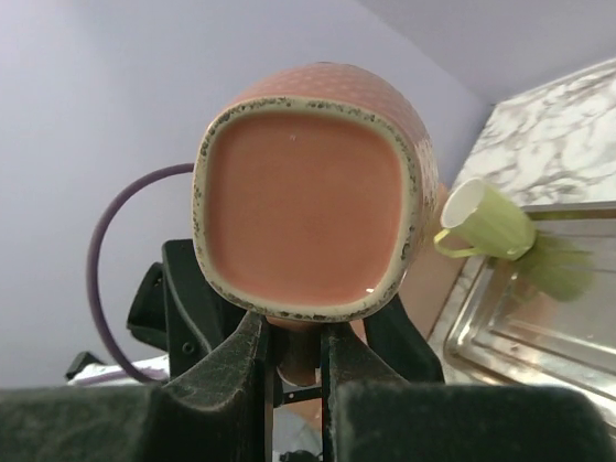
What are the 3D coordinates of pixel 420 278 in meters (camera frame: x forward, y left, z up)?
(0.659, -0.173, -0.073)

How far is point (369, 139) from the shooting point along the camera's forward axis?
89 millimetres

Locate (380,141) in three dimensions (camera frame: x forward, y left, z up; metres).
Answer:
(0.089, -0.015, 0.018)

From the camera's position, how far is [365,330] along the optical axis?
0.25m

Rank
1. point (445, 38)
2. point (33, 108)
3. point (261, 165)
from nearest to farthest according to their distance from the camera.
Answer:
point (261, 165) → point (33, 108) → point (445, 38)

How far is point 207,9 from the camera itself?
80.2 cm

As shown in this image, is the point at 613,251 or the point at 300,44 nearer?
the point at 613,251

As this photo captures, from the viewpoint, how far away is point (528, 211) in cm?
62.0

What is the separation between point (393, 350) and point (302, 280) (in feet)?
0.45

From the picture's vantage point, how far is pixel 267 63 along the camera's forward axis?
0.83 meters

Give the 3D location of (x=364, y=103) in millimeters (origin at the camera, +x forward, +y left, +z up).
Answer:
(90, -12, 26)

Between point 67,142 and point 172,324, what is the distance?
2.139ft

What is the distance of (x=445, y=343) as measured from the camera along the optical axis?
630 mm

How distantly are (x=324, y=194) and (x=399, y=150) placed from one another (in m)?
0.02

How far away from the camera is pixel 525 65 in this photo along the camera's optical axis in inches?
30.68

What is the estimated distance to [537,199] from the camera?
0.63 meters

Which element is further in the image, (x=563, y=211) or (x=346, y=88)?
(x=563, y=211)

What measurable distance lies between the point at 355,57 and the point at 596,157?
1.615 feet

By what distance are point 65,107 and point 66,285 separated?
306 millimetres

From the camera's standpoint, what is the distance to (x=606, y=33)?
24.58 inches

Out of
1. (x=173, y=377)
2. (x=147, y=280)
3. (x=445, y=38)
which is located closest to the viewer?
(x=173, y=377)

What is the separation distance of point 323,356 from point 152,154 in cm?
76.9
